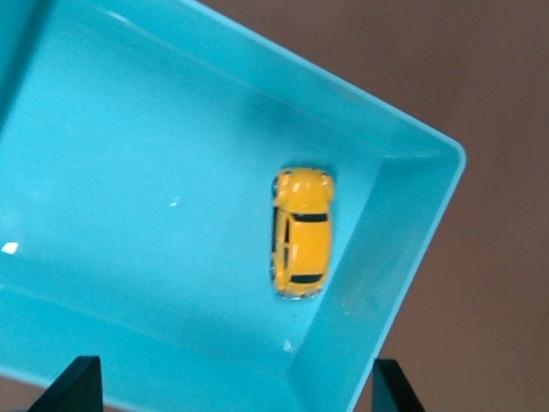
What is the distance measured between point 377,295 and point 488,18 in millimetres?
270

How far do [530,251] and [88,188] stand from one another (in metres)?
0.409

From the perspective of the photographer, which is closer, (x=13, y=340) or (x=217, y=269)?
(x=13, y=340)

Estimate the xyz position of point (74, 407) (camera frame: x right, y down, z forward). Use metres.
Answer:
(-0.056, 0.057, 0.130)

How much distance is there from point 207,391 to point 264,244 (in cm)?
12.3

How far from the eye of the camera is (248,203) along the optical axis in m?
0.384

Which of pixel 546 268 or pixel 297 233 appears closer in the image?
pixel 297 233

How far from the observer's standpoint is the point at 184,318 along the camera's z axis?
0.383 metres

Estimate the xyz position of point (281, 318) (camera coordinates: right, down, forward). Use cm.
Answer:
(0.6, 9.8, 40.3)

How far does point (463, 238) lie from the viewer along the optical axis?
432 mm

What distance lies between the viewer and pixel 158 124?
359mm

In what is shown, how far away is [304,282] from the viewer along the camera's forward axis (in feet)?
1.222

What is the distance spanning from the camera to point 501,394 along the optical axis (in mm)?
464

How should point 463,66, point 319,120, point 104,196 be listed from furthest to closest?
point 463,66, point 319,120, point 104,196

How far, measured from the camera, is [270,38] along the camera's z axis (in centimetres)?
36.6

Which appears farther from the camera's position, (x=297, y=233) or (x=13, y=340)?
(x=297, y=233)

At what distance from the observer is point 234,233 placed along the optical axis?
38.4 cm

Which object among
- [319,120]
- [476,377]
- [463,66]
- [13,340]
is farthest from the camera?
[476,377]

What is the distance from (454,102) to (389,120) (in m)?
0.132

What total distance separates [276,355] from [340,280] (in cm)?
8.8

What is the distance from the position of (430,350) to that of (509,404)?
0.114m

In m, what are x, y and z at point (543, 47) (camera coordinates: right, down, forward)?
(0.250, -0.147, 0.425)

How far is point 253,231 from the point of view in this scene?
388 millimetres
